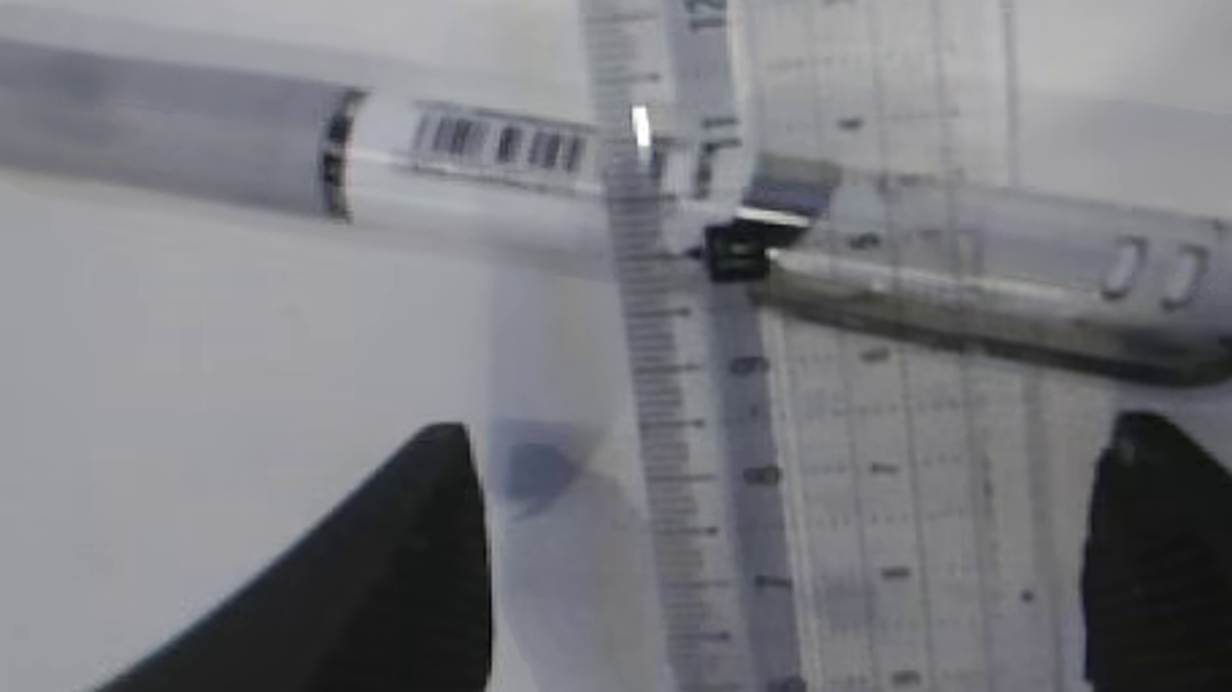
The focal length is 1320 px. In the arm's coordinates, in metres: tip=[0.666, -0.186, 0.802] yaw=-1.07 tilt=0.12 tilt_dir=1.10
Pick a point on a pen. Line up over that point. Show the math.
Pen: at (1138, 295)
Spot straight below the gripper: (778, 447)
Error right in the image ≈ 0.030 m
Error up in the image ≈ 0.019 m
Image right, in the arm's axes = (cos(yaw), sin(yaw)) = (cos(-1.07), sin(-1.07)) = (0.480, -0.877)
Image up, in the arm's axes = (-sin(yaw), cos(yaw)) = (0.877, 0.480)
Move = error right * image right + error up * image up = 0.030 * (0.480, -0.877) + 0.019 * (0.877, 0.480) = (0.031, -0.017) m
Target = tip + move = (0.666, -0.186) + (0.031, -0.017) = (0.697, -0.203) m
Distance to move = sqrt(0.031^2 + (-0.017)^2) = 0.035 m
Lined up already (within 0.02 m)? 0.035 >= 0.02, so no
